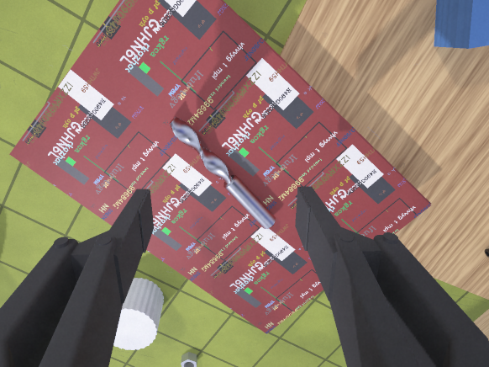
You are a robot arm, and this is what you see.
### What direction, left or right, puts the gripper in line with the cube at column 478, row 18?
right

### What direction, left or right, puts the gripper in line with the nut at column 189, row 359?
left

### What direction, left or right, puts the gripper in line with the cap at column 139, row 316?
left

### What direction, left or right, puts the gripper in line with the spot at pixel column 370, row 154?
right

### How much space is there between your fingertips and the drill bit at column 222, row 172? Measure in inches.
1.2 inches

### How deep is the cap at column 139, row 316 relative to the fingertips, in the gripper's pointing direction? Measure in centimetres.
3.1 centimetres

